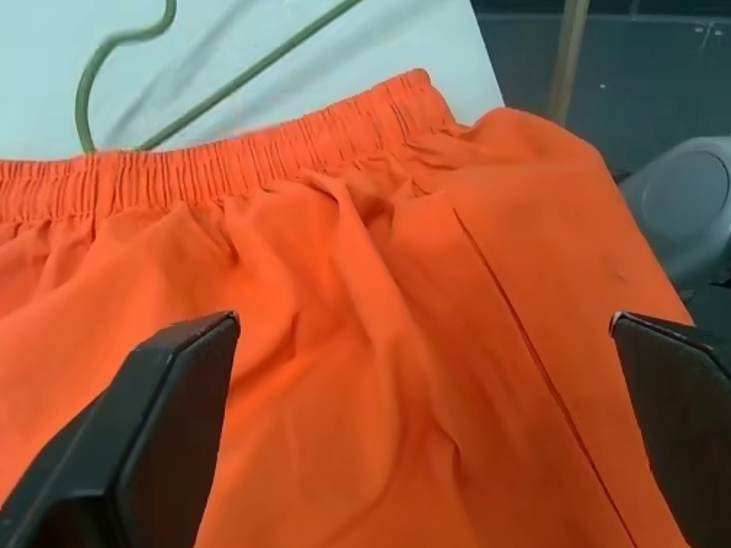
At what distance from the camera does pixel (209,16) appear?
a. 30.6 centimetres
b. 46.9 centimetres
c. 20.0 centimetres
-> a
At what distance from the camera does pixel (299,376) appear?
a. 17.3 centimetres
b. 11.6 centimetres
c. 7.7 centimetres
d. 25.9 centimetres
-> a
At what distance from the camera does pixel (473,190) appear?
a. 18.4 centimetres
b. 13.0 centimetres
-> a
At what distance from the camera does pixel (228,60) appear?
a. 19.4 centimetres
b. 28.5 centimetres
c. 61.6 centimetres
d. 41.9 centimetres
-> b
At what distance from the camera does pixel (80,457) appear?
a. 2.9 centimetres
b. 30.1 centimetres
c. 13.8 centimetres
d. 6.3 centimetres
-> d
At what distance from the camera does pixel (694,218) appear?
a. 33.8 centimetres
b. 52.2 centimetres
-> a
